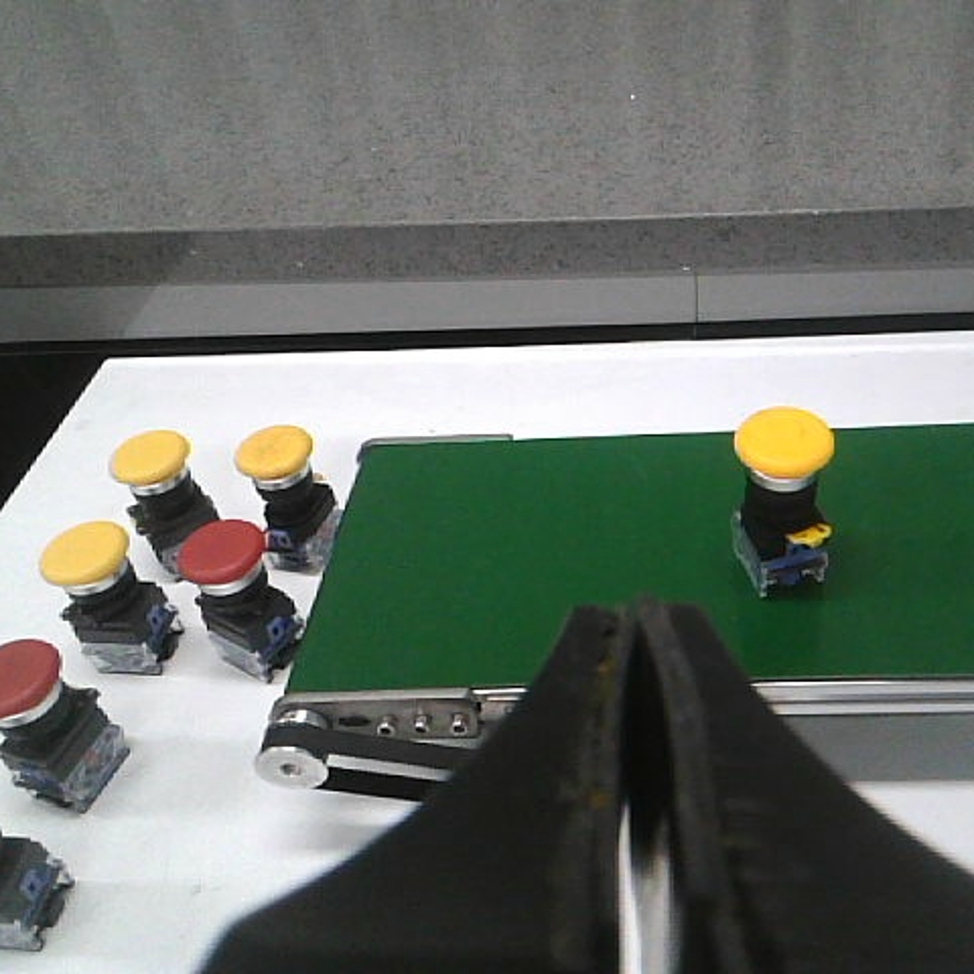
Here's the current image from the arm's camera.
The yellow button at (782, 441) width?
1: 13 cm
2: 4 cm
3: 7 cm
2: 4 cm
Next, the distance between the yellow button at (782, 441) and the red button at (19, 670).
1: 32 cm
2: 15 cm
1: 32 cm
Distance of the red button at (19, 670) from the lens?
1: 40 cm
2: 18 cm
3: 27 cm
1: 40 cm
